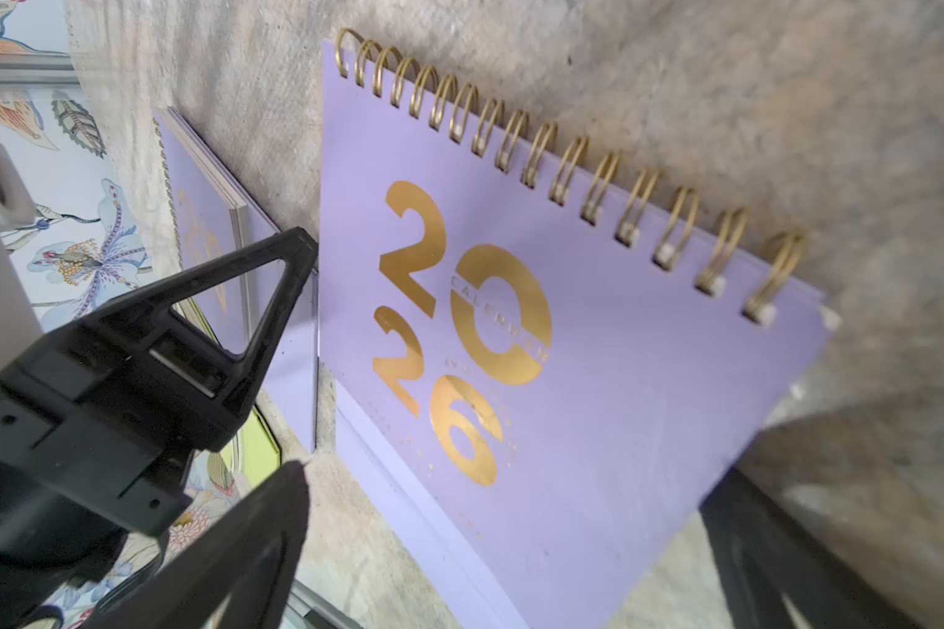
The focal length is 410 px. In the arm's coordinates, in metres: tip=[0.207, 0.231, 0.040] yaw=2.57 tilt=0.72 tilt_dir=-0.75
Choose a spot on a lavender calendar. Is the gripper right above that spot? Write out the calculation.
Lavender calendar: pixel (563, 377)
Spot straight below the gripper: (558, 445)
Gap right in the picture ≈ 0.000 m
Gap up in the picture ≈ 0.020 m
Picture right, in the arm's axes = (cos(yaw), sin(yaw)) = (cos(2.57), sin(2.57)) = (-0.841, 0.541)
Picture up, in the arm's axes = (-sin(yaw), cos(yaw)) = (-0.541, -0.841)
Move = gap right × picture right + gap up × picture up = 0.000 × (-0.841, 0.541) + 0.020 × (-0.541, -0.841) = (-0.011, -0.017) m
Goal = tip + move = (0.207, 0.231) + (-0.011, -0.017) = (0.196, 0.214) m
Distance to move = √((-0.011)² + (-0.017)²) = 0.02025 m
Lined up (within 0.02 m)? 0.02025 ≥ 0.02, so no
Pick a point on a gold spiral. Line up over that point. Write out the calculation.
Gold spiral: pixel (571, 156)
Spot straight below the gripper: (558, 445)
Gap right in the picture ≈ -0.007 m (measured in the arm's xy plane; from this camera angle, the point appears right of the landing spot)
Gap up in the picture ≈ 0.068 m
Picture right, in the arm's axes = (cos(yaw), sin(yaw)) = (cos(2.57), sin(2.57)) = (-0.841, 0.541)
Picture up, in the arm's axes = (-sin(yaw), cos(yaw)) = (-0.541, -0.841)
Move = gap right × picture right + gap up × picture up = -0.007 × (-0.841, 0.541) + 0.068 × (-0.541, -0.841) = (-0.031, -0.061) m
Goal = tip + move = (0.207, 0.231) + (-0.031, -0.061) = (0.176, 0.170) m
Distance to move = √((-0.031)² + (-0.061)²) = 0.068 m
Lined up to begin with (within 0.02 m)? 0.068 ≥ 0.02, so no
